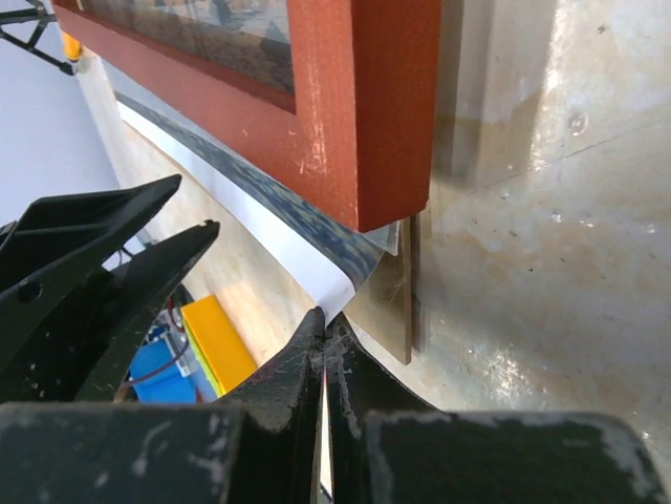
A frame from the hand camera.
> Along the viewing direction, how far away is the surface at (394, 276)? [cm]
13.3 centimeters or so.
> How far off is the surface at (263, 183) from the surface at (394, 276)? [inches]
Somewhere around 3.1 inches.
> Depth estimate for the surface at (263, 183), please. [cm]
It's about 18.5 centimeters away.
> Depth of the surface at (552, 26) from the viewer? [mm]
Maybe 70 millimeters.
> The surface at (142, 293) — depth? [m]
Maybe 0.230 meters.
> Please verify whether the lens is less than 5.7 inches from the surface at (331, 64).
yes
